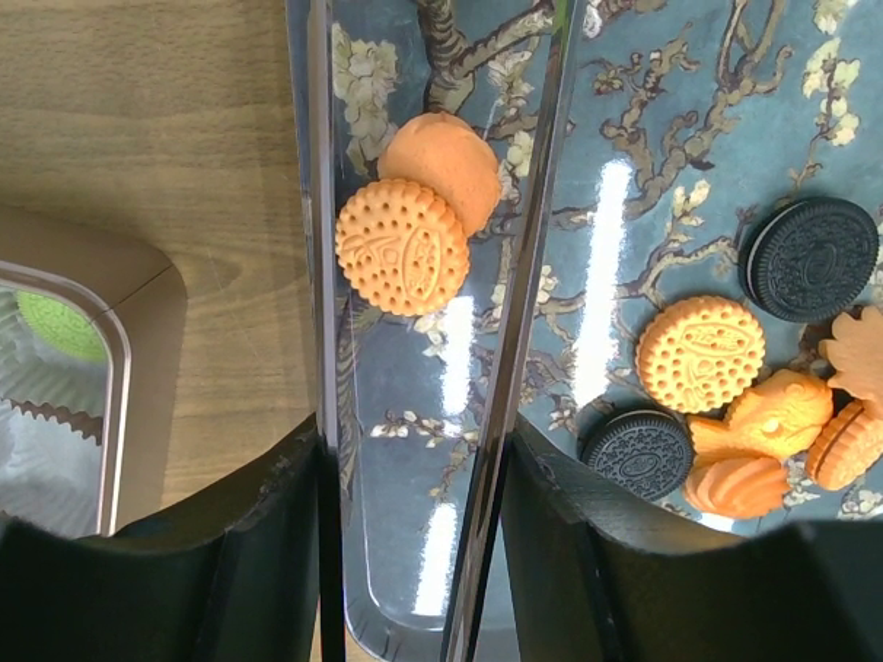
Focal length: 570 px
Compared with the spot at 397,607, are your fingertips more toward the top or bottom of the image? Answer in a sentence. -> The fingertips are closer to the top edge than the spot at 397,607.
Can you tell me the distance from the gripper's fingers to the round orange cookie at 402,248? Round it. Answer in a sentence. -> From the end effector fingertips to the round orange cookie at 402,248 it is 7 cm.
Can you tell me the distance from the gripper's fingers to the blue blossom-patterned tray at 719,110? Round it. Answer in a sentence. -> From the end effector fingertips to the blue blossom-patterned tray at 719,110 it is 15 cm.
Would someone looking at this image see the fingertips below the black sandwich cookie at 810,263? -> Yes.
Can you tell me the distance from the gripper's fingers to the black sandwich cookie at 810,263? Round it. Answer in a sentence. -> From the end effector fingertips to the black sandwich cookie at 810,263 it is 16 cm.
